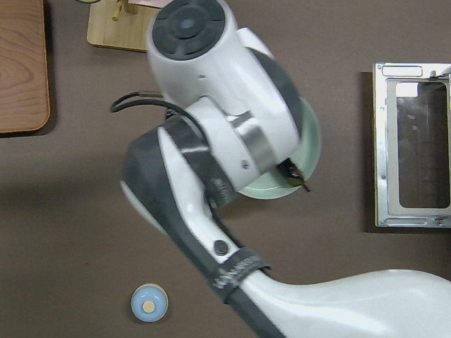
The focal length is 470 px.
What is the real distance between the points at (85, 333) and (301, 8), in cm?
70.5
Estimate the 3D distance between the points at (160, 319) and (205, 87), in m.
0.529
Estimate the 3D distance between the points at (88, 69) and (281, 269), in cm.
50.4
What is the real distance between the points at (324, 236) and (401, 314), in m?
0.530
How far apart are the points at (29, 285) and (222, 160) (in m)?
0.553
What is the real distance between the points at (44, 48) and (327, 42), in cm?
52.2
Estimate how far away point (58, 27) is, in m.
0.876
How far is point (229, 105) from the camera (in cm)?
41.8
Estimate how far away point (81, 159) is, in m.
0.851
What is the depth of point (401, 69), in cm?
83.6
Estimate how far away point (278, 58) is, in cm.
87.6
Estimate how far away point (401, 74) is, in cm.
83.6
